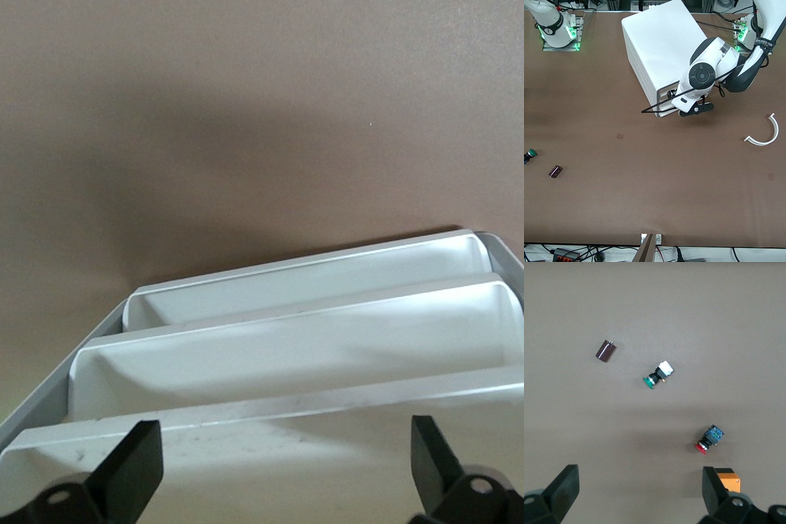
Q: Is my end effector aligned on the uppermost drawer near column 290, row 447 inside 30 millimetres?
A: yes
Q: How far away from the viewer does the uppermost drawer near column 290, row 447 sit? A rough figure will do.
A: around 178 millimetres
